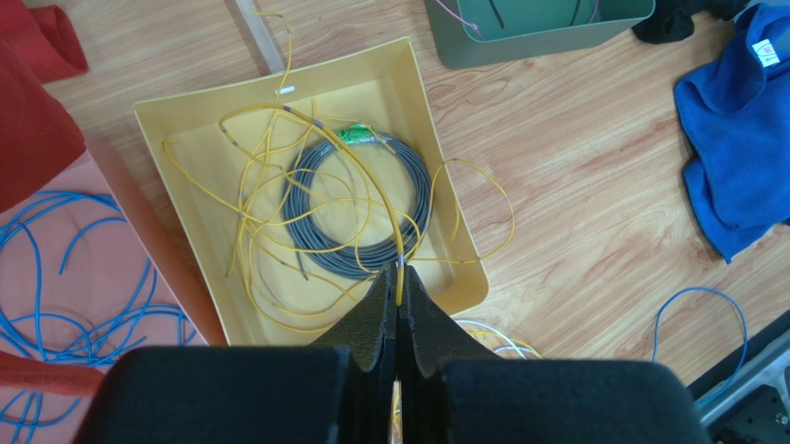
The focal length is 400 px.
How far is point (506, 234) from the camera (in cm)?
36.5
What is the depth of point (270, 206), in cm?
31.3
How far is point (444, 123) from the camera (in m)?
0.352
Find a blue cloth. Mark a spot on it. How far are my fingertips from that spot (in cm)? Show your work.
Where the fingertips would meet: pixel (398, 277), depth ≈ 14.9 cm
Blue cloth: pixel (733, 93), depth ≈ 40.5 cm
Ahead = object depth - fingertip depth = 40.5 - 14.9 = 25.6 cm
Right of the fingertips ≈ 34.1 cm
Down from the fingertips ≈ -15.4 cm
Distance = √(ahead² + right² + down²) = √(25.6² + 34.1² + (-15.4)²) = 45.3 cm
